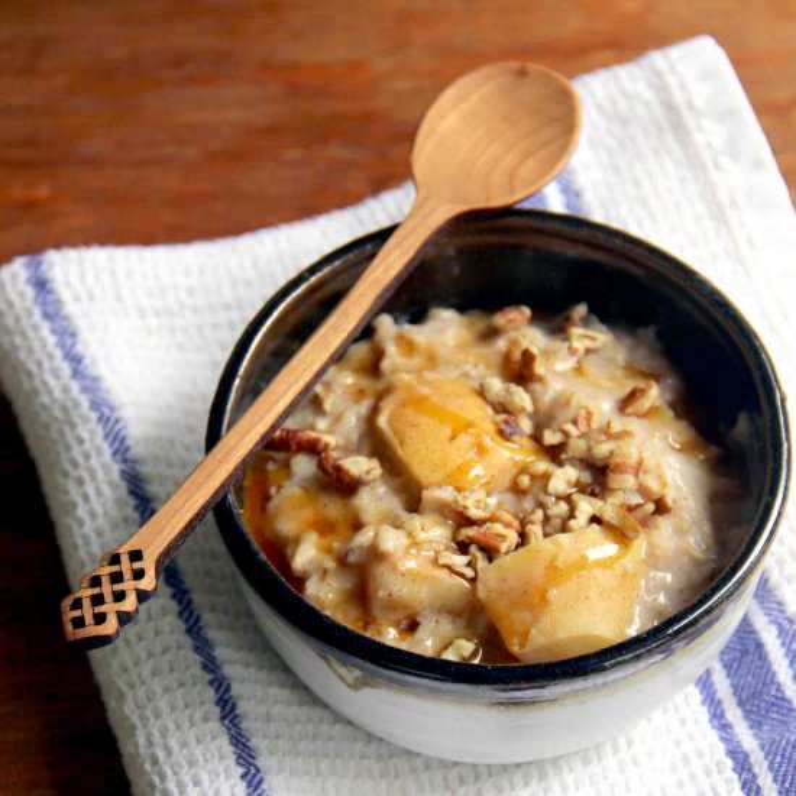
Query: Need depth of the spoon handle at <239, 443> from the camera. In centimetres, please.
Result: approximately 45.4 centimetres
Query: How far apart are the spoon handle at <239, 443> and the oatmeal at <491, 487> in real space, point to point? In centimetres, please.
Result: approximately 5.8 centimetres
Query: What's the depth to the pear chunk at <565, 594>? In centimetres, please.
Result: approximately 43.7 centimetres
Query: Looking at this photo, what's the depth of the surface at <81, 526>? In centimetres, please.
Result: approximately 51.2 centimetres
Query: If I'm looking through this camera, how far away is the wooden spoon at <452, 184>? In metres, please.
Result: approximately 0.513 metres
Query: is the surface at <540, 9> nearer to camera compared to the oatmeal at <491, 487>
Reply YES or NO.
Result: NO
